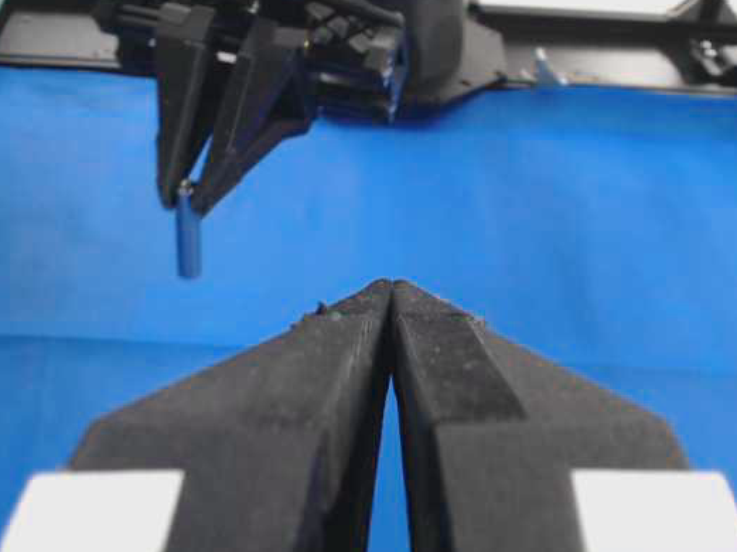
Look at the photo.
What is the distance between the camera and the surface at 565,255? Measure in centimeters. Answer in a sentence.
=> The camera sees the surface at 565,255 at a depth of 57.6 cm.
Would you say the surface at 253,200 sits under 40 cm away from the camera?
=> No
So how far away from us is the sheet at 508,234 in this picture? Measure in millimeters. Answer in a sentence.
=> From the viewpoint of this photo, the sheet at 508,234 is 593 mm away.
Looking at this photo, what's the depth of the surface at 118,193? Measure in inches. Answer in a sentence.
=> From where the picture was taken, the surface at 118,193 is about 24.1 in away.
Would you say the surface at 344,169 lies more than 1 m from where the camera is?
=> No
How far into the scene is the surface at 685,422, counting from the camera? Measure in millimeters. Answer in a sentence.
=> The surface at 685,422 lies at roughly 459 mm from the camera.
